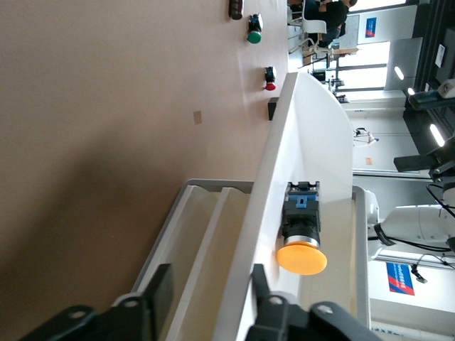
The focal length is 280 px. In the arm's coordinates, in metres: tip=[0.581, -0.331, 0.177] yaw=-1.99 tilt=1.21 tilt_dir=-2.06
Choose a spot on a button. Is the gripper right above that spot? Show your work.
Button: at (302, 238)
Where the gripper would land: (16, 239)
Offset right in the picture ~ 0.088 m
Offset up in the picture ~ -0.003 m
Picture right, in the arm's axes = (cos(yaw), sin(yaw)) = (cos(-1.99), sin(-1.99)) = (-0.407, -0.913)
Picture up, in the arm's axes = (-sin(yaw), cos(yaw)) = (0.913, -0.407)
Move = offset right * picture right + offset up * picture up = 0.088 * (-0.407, -0.913) + (-0.003) * (0.913, -0.407) = (-0.039, -0.079) m
Target = tip + move = (0.581, -0.331) + (-0.039, -0.079) = (0.542, -0.410) m
Distance to move = sqrt((-0.039)**2 + (-0.079)**2) = 0.088 m
Lined up (within 0.02 m)? 0.088 >= 0.02, so no
